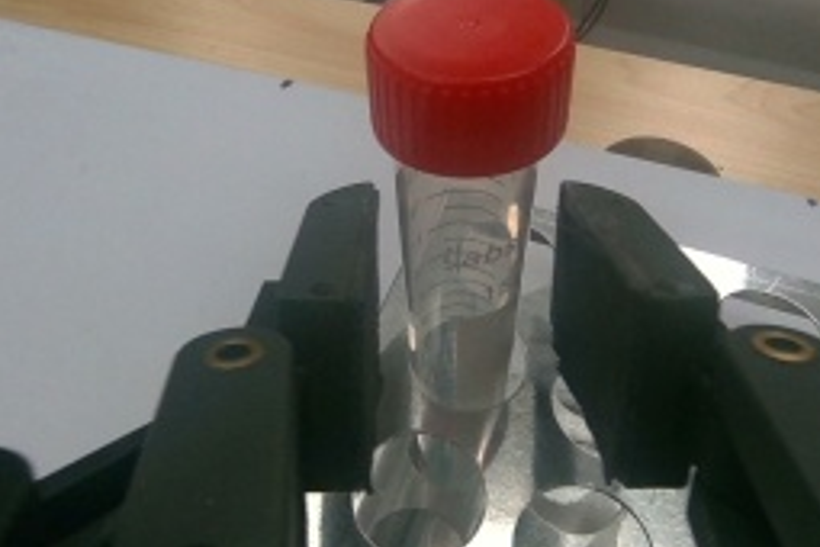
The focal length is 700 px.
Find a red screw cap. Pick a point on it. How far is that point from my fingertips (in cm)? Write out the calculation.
Where the fingertips would meet: pixel (473, 291), depth ≈ 11.2 cm
Red screw cap: pixel (471, 37), depth ≈ 6.7 cm
Ahead = object depth − fingertip depth = 6.7 − 11.2 = -4.5 cm
Right of the fingertips ≈ -0.4 cm
Down from the fingertips ≈ -2.7 cm
Total distance = √(ahead² + right² + down²) = √((-4.5)² + (-0.4)² + (-2.7)²) = 5.3 cm
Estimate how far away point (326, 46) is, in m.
0.337
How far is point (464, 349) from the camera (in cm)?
8.5
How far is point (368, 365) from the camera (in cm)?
7.8
